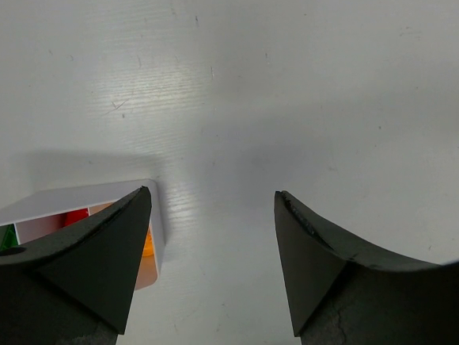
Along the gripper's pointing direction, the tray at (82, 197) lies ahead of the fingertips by 7.9 centimeters.
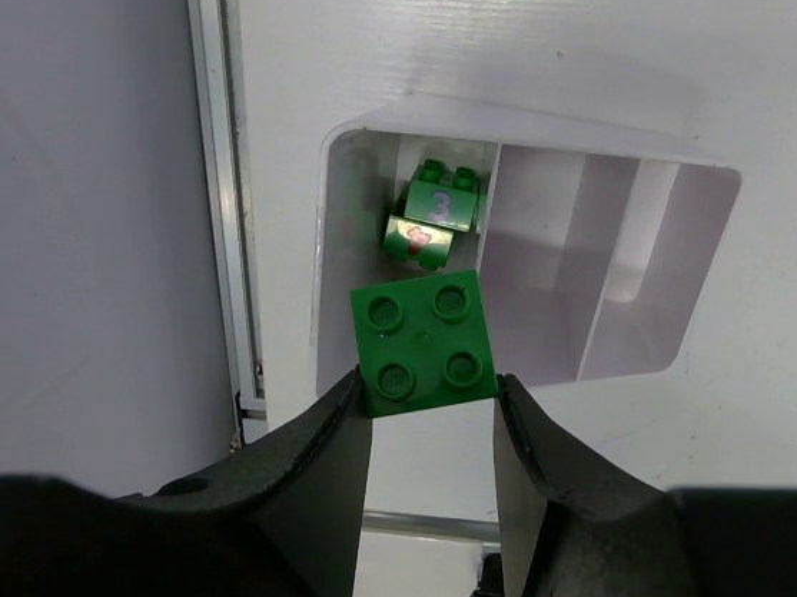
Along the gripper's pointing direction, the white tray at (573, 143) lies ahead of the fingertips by 7.4 centimeters.
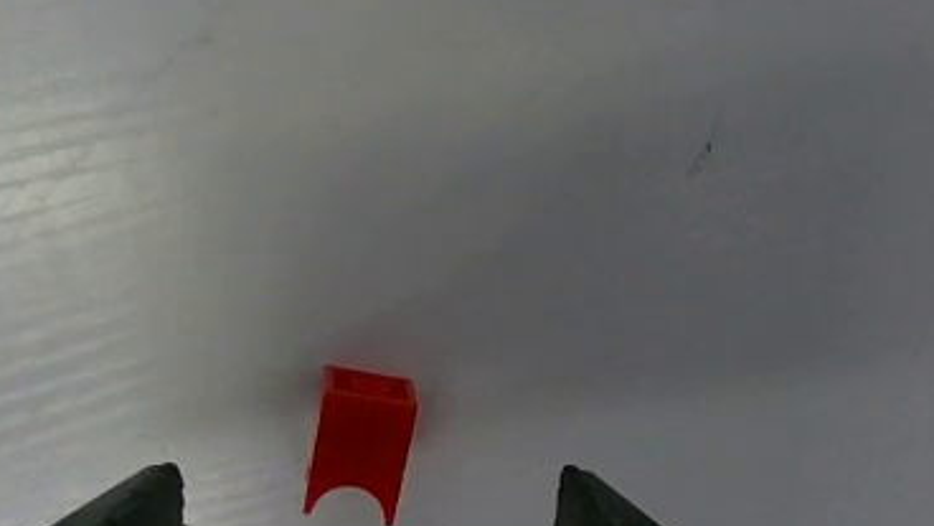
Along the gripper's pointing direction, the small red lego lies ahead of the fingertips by 2.0 centimeters.
